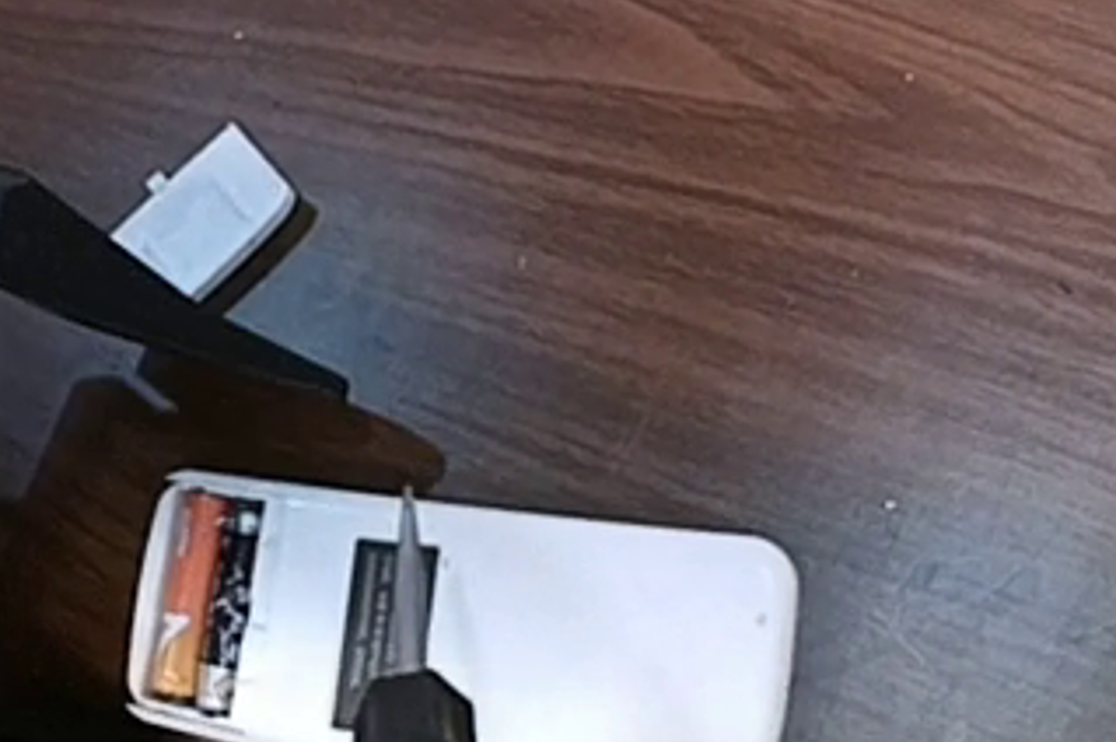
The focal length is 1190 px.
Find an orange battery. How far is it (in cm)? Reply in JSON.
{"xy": [183, 624], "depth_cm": 23.5}
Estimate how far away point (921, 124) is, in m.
0.233
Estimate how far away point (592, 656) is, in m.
0.204
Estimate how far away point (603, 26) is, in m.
0.267
